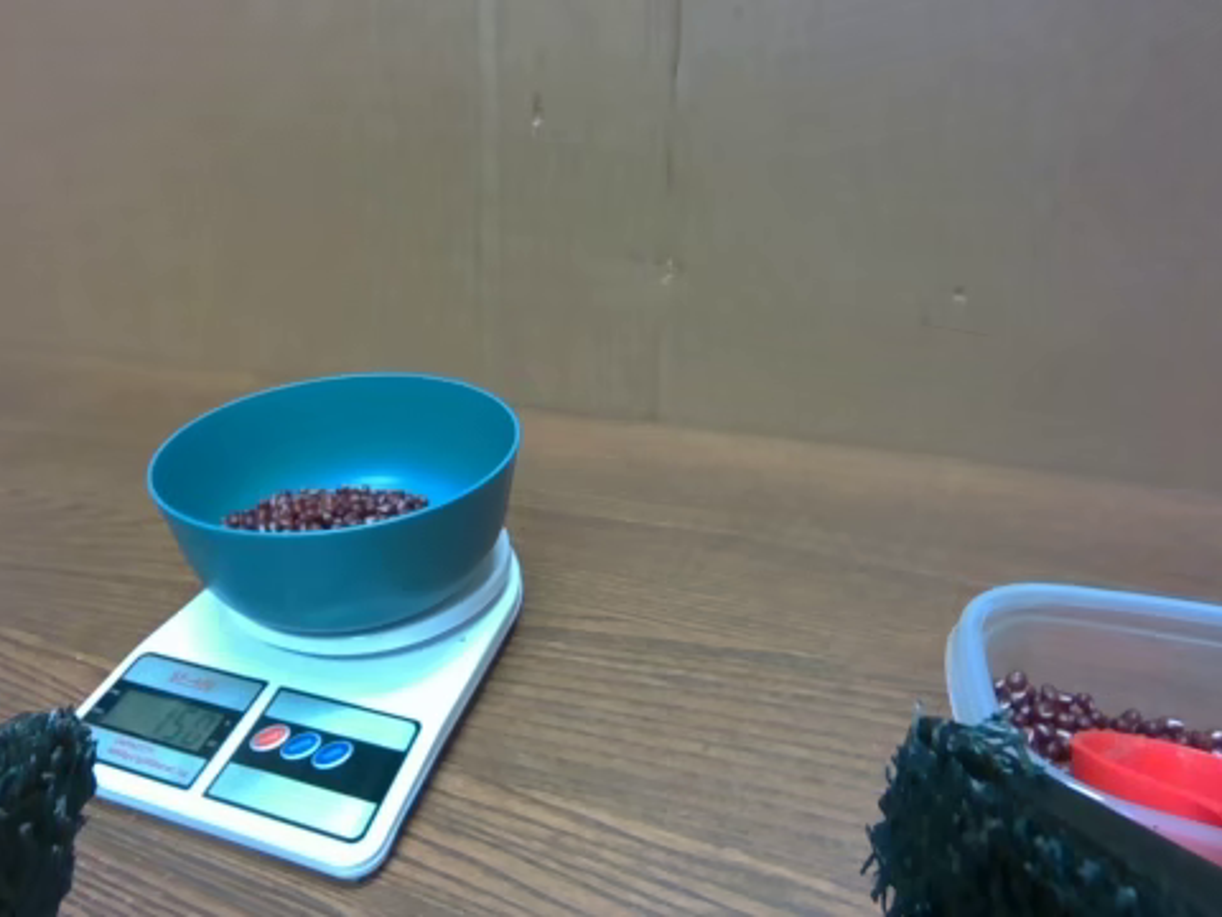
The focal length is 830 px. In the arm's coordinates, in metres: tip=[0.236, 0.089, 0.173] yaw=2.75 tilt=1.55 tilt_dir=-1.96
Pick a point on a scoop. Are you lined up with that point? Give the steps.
Scoop: pixel (1213, 790)
Spot straight below the gripper: below the image
Gap right in the image ≈ 0.194 m
Gap up in the image ≈ 0.095 m
Image right, in the arm's axes = (cos(yaw), sin(yaw)) = (cos(2.75), sin(2.75)) = (-0.924, 0.382)
Image up, in the arm's axes = (-sin(yaw), cos(yaw)) = (-0.382, -0.924)
Move = gap right · image right + gap up · image up = 0.194 · (-0.924, 0.382) + 0.095 · (-0.382, -0.924) = (-0.216, -0.014) m
Goal = tip + move = (0.236, 0.089) + (-0.216, -0.014) = (0.020, 0.075) m
Distance to move = √((-0.216)² + (-0.014)²) = 0.216 m
Lined up (within 0.02 m)? 0.216 ≥ 0.02, so no
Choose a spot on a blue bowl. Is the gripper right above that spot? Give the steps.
Blue bowl: pixel (416, 434)
Spot straight below the gripper: below the image
Gap right in the image ≈ -0.051 m
Gap up in the image ≈ 0.340 m
Image right, in the arm's axes = (cos(yaw), sin(yaw)) = (cos(2.75), sin(2.75)) = (-0.924, 0.382)
Image up, in the arm's axes = (-sin(yaw), cos(yaw)) = (-0.382, -0.924)
Move = gap right · image right + gap up · image up = -0.051 · (-0.924, 0.382) + 0.340 · (-0.382, -0.924) = (-0.083, -0.334) m
Goal = tip + move = (0.236, 0.089) + (-0.083, -0.334) = (0.153, -0.245) m
Distance to move = √((-0.083)² + (-0.334)²) = 0.344 m
Lined up (within 0.02 m)? 0.344 ≥ 0.02, so no
